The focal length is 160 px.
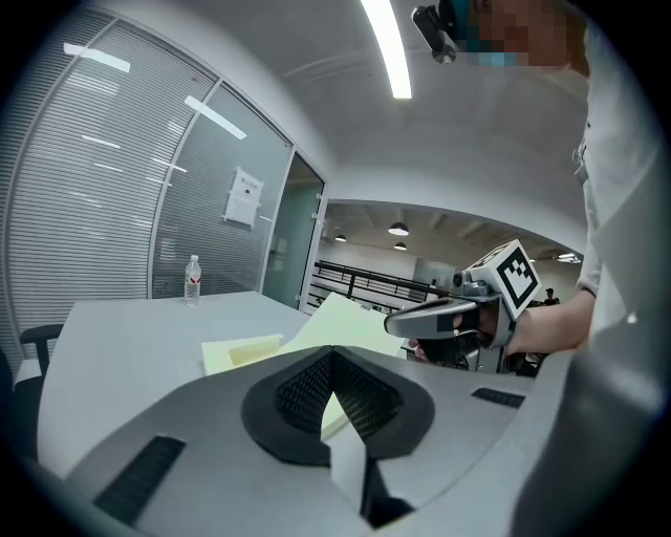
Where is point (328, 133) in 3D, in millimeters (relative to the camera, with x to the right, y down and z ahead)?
(-55, -2254, 2121)

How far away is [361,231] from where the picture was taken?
16.384 feet

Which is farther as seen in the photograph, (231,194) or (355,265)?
(355,265)

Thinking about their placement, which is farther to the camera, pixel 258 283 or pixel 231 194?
pixel 258 283

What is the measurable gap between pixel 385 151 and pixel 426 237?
3.563 m

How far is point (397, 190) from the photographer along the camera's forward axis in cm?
210.2

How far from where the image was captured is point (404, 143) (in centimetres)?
205.4

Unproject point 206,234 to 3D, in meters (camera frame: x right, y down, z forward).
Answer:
(-1.009, -0.290, 1.055)

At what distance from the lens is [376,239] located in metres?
4.813

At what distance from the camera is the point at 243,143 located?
108.3cm

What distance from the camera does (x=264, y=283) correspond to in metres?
1.961

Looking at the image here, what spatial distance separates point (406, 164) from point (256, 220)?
2.311 metres

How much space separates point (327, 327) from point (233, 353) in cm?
30.4

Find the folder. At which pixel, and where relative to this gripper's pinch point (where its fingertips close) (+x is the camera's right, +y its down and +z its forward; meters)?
(336,320), offset (0.006, 0.121, 0.427)

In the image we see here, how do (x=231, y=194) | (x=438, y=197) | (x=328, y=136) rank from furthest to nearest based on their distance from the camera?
1. (x=328, y=136)
2. (x=438, y=197)
3. (x=231, y=194)

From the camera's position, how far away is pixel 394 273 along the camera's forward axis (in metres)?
4.926

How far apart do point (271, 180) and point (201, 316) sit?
4.910 ft

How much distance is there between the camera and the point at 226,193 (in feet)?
3.674
